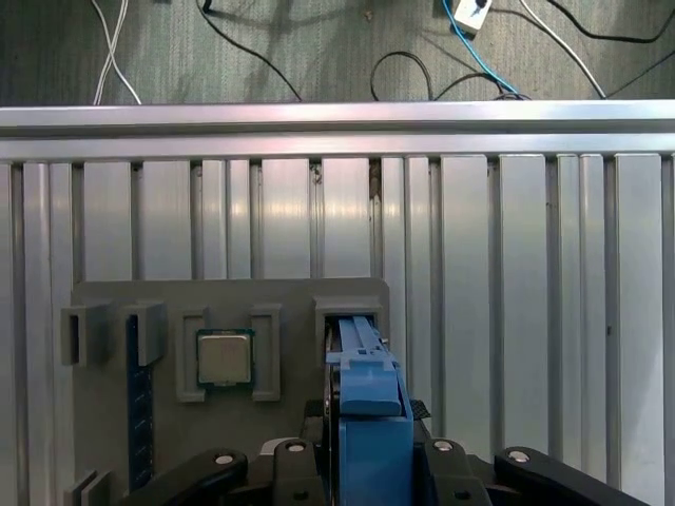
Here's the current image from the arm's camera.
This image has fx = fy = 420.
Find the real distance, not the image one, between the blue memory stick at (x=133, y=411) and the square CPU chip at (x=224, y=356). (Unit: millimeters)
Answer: 61mm
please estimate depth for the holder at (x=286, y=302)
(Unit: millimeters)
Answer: 269mm
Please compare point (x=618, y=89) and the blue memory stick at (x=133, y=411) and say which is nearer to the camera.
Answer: the blue memory stick at (x=133, y=411)
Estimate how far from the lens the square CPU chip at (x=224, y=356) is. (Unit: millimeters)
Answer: 258mm
